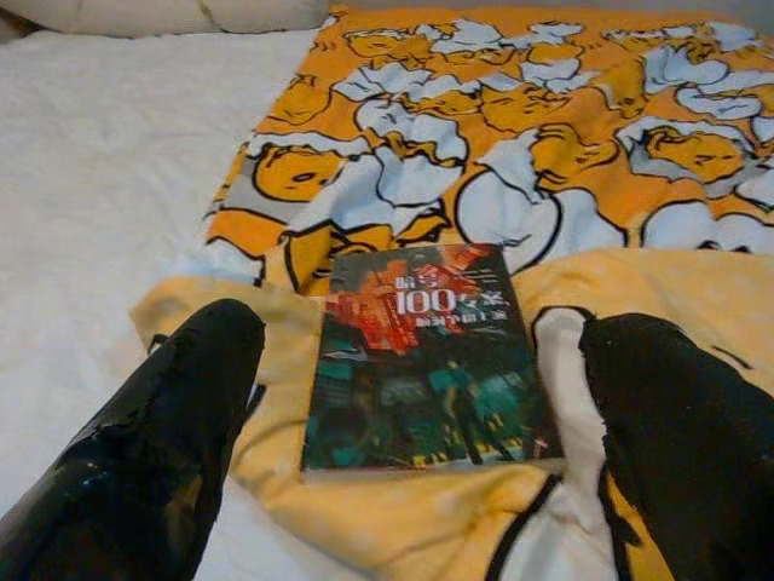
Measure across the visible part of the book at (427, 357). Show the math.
True size ≈ 13.5 cm
Edges: (319, 361), (532, 354)
Size in the image = √((532 - 319)² + (361 - 354)²) = 213 px
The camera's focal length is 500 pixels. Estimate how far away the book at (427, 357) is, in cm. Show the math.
Distance from the camera = focal length × true size / size in the image = 500 × 13.5 / 213 = 31.7 cm
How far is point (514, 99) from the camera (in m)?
0.719
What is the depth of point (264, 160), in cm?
57.9
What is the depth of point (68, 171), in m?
0.608
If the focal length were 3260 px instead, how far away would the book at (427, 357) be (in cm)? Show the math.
Distance from the camera = focal length × true size / size in the image = 3260 × 13.5 / 213 = 206.6 cm
